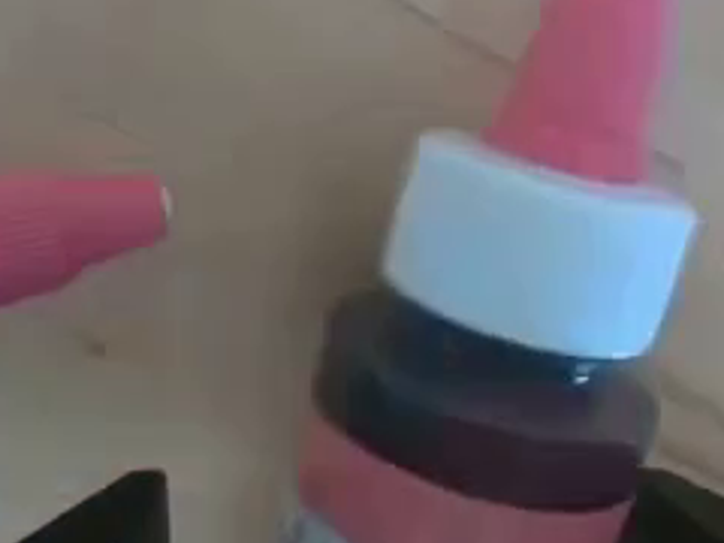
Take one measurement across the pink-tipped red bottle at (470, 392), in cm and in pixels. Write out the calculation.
True size: about 3.2 cm
Edges: (325, 352), (651, 442)
Apparent size = sqrt((651 - 325)^2 + (442 - 352)^2) = 338 px
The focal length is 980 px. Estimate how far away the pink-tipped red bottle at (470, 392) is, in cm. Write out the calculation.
Depth = focal length * true size / apparent size = 980 * 3.2 / 338 = 9.3 cm
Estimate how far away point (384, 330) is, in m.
0.091
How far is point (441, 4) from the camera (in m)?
0.104
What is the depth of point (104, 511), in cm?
9.3
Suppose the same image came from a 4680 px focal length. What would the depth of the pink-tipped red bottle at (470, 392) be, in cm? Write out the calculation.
Depth = focal length * true size / apparent size = 4680 * 3.2 / 338 = 44.3 cm
